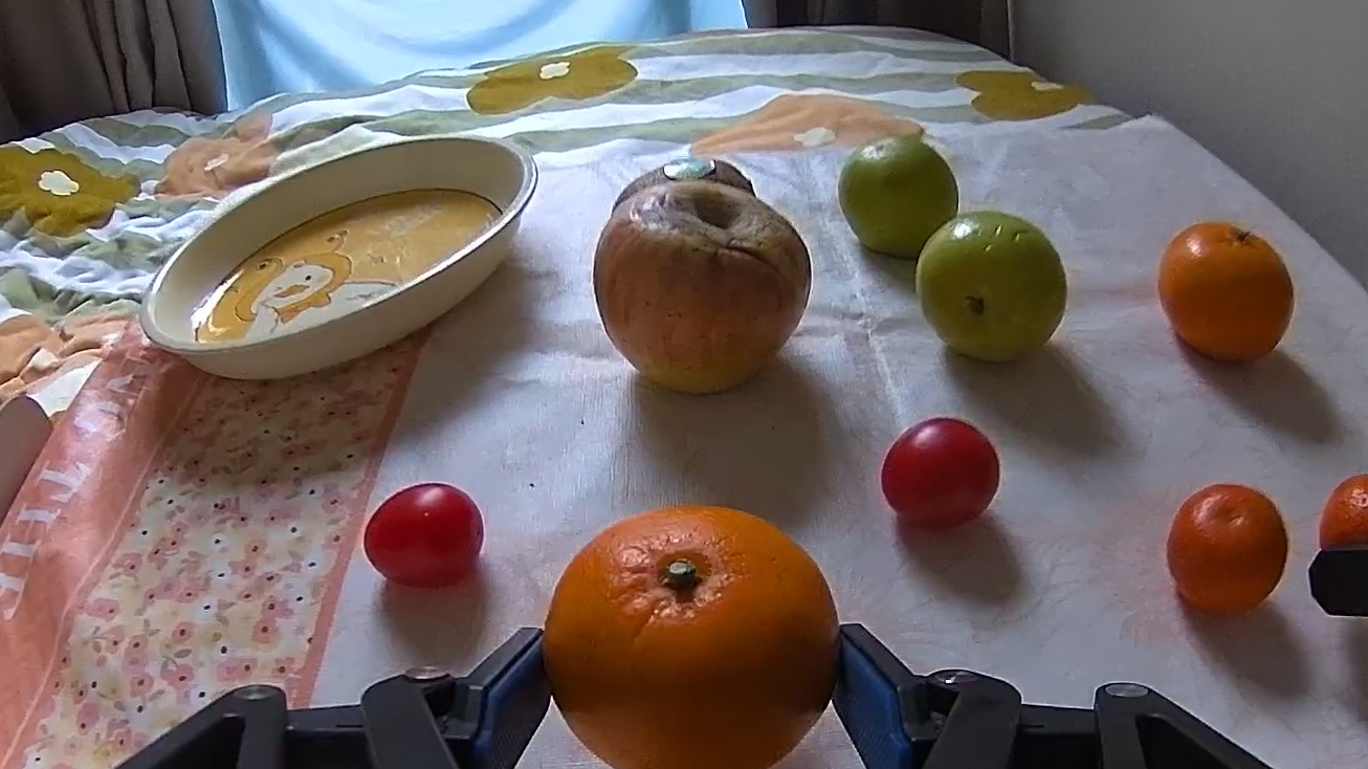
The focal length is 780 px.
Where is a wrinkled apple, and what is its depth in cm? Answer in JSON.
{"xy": [701, 283], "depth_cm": 22.4}
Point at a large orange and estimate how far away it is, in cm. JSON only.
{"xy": [693, 644], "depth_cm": 12.0}
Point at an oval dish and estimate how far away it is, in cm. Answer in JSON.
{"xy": [343, 262], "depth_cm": 34.8}
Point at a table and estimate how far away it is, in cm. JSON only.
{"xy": [1233, 409], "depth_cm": 23.9}
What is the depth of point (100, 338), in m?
0.722
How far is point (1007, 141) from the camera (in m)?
0.410
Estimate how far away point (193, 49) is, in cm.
122.1
